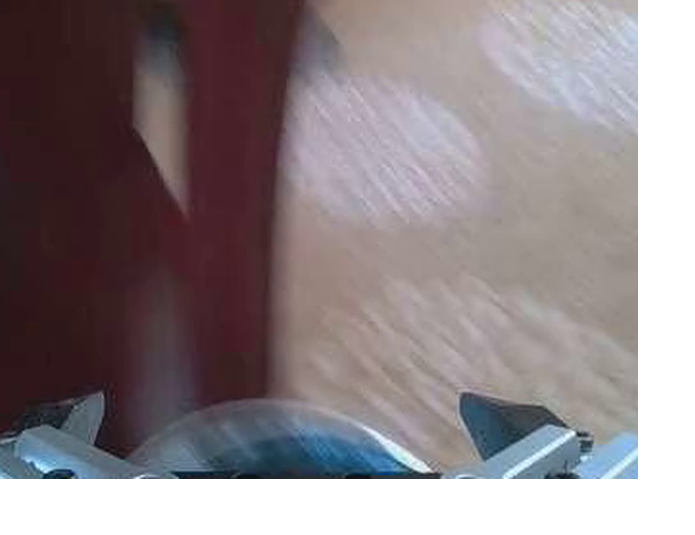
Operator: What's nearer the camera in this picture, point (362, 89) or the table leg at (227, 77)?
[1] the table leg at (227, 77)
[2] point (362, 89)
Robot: [1] the table leg at (227, 77)
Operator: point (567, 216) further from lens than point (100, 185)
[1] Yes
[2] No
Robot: [1] Yes
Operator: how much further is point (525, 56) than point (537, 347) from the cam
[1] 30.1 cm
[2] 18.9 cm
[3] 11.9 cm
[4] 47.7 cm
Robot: [4] 47.7 cm
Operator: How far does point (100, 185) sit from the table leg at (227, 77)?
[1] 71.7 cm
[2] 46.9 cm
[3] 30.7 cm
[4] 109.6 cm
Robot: [2] 46.9 cm
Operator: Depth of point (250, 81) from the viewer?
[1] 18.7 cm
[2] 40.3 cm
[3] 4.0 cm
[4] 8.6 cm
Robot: [2] 40.3 cm
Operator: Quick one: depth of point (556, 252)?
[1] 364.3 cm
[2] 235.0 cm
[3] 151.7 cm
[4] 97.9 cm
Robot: [4] 97.9 cm
